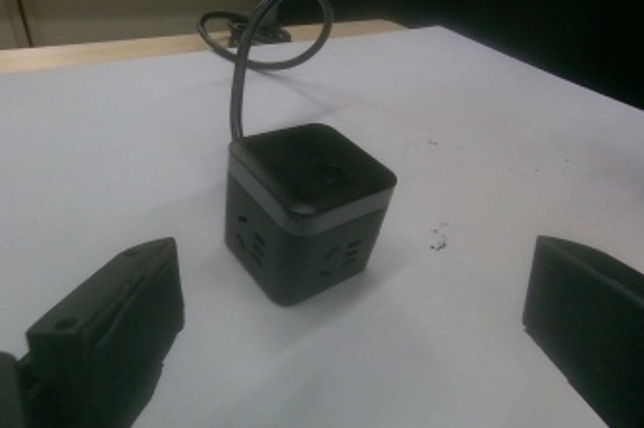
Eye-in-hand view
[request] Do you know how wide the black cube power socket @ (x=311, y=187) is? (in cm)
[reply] 7.4 centimetres wide.
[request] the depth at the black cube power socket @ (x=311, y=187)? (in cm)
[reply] 16.9 centimetres.
